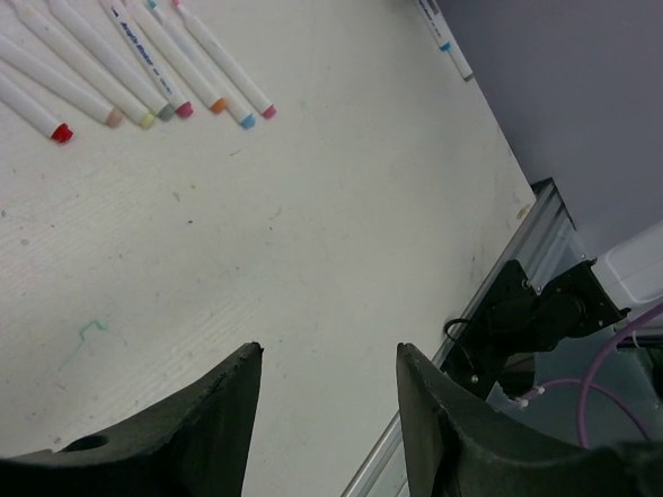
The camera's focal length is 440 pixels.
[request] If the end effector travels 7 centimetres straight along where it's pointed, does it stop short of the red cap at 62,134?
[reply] yes
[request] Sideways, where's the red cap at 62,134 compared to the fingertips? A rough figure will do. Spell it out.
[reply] seventeen centimetres to the left
